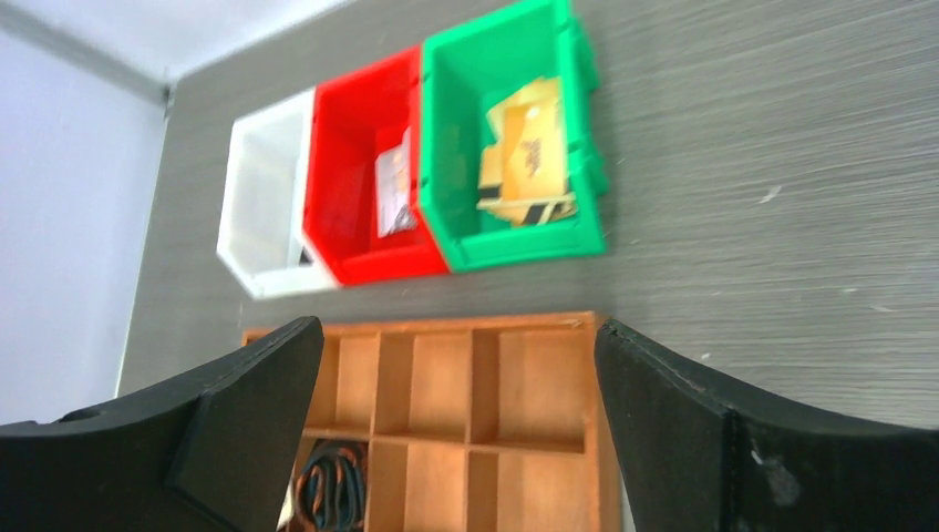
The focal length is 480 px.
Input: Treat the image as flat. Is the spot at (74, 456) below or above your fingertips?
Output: Below
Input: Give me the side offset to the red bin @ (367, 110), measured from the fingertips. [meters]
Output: Left 0.088 meters
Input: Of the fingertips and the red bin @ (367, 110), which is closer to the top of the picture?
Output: The red bin @ (367, 110)
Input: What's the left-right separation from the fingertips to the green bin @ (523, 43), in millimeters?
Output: Right 50 millimeters
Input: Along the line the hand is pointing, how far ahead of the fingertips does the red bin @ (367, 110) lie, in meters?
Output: About 0.329 meters
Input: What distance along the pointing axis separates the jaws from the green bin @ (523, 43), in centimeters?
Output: About 28.7 centimeters
